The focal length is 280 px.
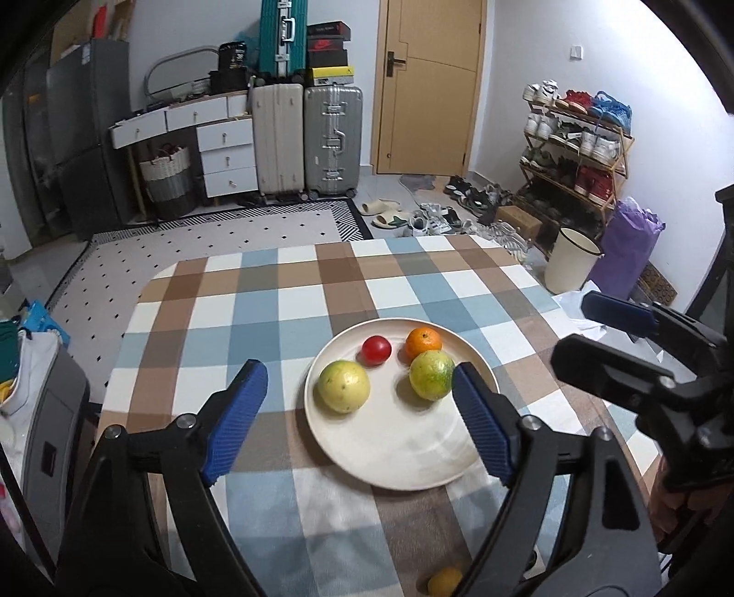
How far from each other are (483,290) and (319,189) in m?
1.869

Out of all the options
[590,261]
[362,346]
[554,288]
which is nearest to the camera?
[362,346]

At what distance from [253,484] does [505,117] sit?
3.268m

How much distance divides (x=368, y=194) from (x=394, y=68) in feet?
4.612

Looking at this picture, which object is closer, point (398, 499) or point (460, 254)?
point (398, 499)

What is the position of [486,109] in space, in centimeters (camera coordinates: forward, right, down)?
(252.9, 145.8, -205.3)

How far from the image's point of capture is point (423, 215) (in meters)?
1.677

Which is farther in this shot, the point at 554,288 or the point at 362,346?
the point at 554,288

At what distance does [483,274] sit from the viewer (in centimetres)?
54.9

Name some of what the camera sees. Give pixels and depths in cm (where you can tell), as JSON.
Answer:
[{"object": "white plate", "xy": [404, 455], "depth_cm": 26.9}, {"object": "green-yellow fruit", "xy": [431, 375], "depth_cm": 29.7}, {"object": "table", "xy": [294, 294], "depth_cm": 47.1}, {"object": "small yellow fruit", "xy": [444, 582]}, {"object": "red tomato", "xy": [376, 350], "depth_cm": 35.2}, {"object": "shoe rack", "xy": [578, 147], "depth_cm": 116.3}]

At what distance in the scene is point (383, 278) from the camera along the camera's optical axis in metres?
0.521

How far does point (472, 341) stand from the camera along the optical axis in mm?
410

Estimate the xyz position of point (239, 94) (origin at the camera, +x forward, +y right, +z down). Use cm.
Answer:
(146.9, -82.5, -131.9)

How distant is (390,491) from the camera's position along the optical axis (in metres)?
0.239

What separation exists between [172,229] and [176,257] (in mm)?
456

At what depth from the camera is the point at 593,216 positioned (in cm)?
134.4

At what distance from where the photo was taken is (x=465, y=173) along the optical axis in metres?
3.105

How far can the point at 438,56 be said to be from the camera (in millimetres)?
2101
